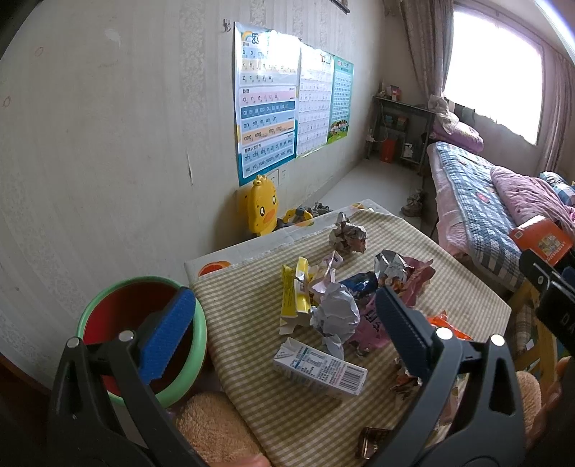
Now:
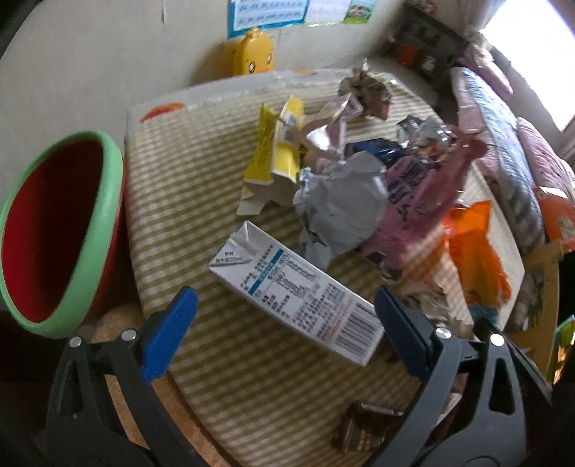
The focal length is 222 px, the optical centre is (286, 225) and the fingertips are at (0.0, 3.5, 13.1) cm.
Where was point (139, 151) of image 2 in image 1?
[206, 297]
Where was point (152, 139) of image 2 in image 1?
[213, 289]
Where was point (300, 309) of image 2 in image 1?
[319, 372]
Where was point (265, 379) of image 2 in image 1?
[305, 420]
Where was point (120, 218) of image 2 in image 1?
[207, 339]
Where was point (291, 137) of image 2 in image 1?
[304, 288]
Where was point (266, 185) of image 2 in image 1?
[293, 318]
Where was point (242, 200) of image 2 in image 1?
[281, 326]
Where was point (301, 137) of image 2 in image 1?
[309, 288]
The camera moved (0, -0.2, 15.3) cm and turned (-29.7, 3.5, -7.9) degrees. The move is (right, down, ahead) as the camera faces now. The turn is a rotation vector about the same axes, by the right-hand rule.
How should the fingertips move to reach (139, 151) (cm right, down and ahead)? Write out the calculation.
Match in image 1: (206, 297)
Lens distortion: too large to triangulate
Depth ≈ 19.3 cm
Right of the camera ≈ -16.0 cm
Down from the camera ≈ -8.1 cm
From the fingertips = (right, down, depth) − fingertips = (-16.0, -8.1, 19.3) − (0.0, 3.5, 13.1) = (-16.0, -11.6, 6.2) cm
Between the fingers? no
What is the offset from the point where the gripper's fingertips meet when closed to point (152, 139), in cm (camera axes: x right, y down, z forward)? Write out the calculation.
Match in image 1: (213, 289)
Lens distortion: too large to triangulate
Depth ≈ 20.2 cm
Right of the camera ≈ -15.0 cm
Down from the camera ≈ -9.6 cm
From the fingertips = (right, down, depth) − fingertips = (-15.0, -9.6, 20.2) − (0.0, 3.5, 13.1) = (-15.0, -13.1, 7.1) cm
Between the fingers? no
